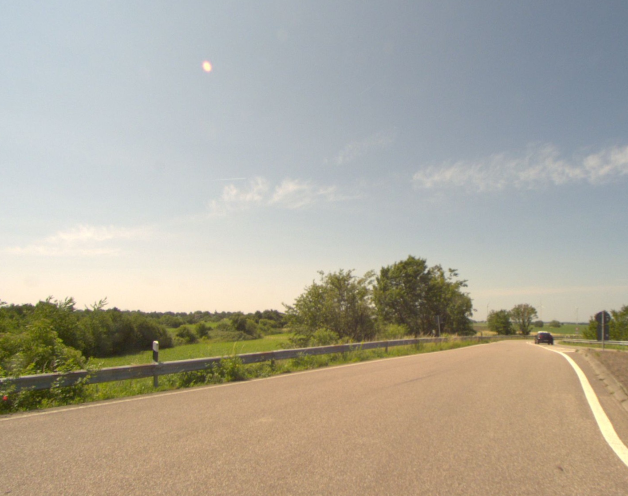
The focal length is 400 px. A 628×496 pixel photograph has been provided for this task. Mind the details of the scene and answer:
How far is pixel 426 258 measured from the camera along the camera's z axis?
1472 inches

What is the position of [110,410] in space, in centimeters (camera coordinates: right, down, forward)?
(-388, 312, 776)

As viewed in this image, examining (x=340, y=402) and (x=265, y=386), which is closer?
(x=340, y=402)

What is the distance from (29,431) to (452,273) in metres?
39.3

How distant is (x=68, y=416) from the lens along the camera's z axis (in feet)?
24.2

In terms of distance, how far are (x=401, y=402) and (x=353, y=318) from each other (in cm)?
1716

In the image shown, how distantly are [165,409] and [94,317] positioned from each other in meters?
63.0

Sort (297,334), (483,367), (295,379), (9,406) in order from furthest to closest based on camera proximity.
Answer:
(297,334), (483,367), (295,379), (9,406)

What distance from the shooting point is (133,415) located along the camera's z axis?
724 centimetres

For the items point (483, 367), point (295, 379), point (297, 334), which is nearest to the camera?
point (295, 379)

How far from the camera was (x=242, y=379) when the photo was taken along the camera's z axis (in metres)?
10.6

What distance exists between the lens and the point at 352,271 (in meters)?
24.3

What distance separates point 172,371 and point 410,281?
93.9 ft

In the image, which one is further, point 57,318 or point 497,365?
point 57,318

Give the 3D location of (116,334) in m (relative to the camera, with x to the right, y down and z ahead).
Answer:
(-30.84, 13.91, 65.77)

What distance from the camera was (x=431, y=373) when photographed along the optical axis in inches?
443

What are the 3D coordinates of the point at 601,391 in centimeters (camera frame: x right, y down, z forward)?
(647, 313, 805)

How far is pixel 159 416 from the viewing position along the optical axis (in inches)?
276

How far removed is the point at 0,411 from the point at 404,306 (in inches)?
1201

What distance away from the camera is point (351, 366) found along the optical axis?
46.6ft

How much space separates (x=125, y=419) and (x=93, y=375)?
1.86 metres

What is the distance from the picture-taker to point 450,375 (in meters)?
11.1

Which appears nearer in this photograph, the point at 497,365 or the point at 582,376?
the point at 582,376
